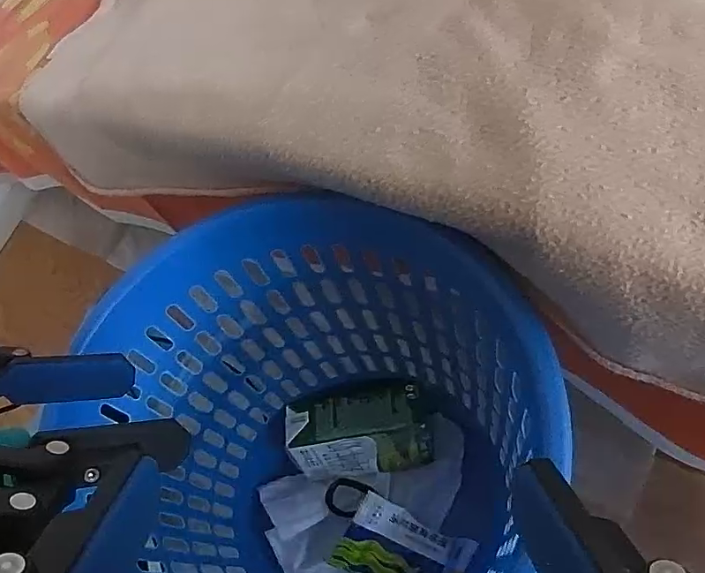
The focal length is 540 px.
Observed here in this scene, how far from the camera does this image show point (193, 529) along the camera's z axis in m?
0.333

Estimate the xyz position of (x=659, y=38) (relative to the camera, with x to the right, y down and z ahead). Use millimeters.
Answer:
(122, -99, 174)

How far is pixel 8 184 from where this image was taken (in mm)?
781

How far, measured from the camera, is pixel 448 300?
270 mm

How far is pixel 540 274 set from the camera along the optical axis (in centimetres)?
17.7

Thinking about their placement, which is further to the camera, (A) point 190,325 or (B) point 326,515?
(B) point 326,515

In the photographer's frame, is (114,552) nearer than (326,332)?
Yes

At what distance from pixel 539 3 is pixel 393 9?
0.214ft

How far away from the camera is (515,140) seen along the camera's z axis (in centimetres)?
17.3

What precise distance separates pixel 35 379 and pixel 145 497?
4.31 inches

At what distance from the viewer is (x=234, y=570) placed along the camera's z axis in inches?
13.57

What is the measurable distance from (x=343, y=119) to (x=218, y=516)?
0.302m

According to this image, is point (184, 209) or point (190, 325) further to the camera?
point (184, 209)

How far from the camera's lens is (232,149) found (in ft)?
0.755

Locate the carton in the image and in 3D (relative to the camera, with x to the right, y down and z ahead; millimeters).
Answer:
(363, 431), at (8, 106, 392)

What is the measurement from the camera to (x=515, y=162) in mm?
170

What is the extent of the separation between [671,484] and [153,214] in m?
0.469

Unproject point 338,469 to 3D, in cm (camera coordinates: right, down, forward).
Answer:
(-1.1, 14.3, 41.2)
